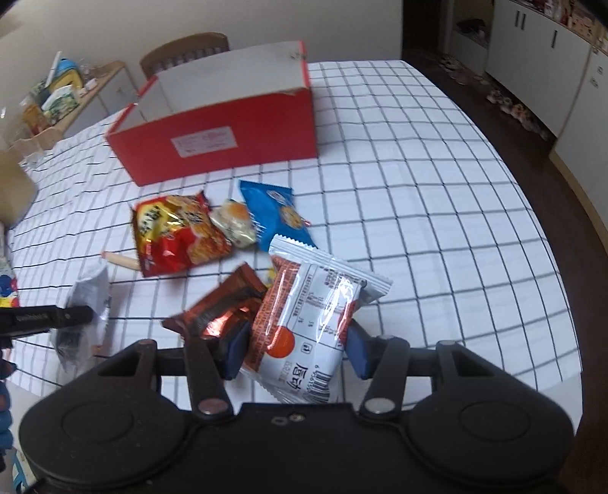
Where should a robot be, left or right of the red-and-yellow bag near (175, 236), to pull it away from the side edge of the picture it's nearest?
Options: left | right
right
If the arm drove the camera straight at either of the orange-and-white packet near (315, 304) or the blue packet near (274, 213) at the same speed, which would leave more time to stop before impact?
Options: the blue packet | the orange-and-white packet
the blue packet
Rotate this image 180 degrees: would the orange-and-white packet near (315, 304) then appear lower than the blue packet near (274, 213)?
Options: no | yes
no
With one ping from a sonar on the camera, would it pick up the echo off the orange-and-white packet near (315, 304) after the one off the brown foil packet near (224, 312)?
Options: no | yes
no
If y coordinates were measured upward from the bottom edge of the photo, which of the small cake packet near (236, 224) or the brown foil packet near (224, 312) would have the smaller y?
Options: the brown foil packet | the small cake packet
the brown foil packet
